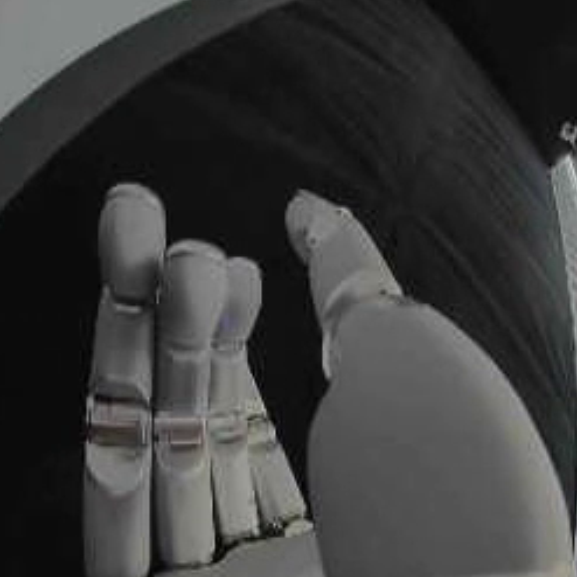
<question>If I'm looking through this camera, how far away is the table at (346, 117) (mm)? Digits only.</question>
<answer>1086</answer>
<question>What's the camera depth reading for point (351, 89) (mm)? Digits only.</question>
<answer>1158</answer>
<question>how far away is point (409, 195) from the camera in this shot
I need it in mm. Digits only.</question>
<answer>1120</answer>
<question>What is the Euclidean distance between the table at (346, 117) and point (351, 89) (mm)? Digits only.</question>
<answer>155</answer>
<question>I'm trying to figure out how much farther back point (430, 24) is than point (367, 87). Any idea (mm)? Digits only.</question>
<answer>667</answer>
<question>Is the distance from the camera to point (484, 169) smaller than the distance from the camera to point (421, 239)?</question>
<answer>No.</answer>
